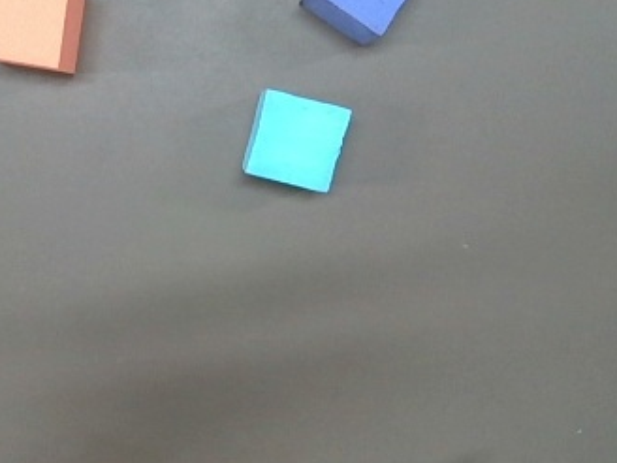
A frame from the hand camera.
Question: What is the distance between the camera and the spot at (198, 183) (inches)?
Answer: 22.0 inches

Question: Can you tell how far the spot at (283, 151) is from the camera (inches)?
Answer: 19.8 inches

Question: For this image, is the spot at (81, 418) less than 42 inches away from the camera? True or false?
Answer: true

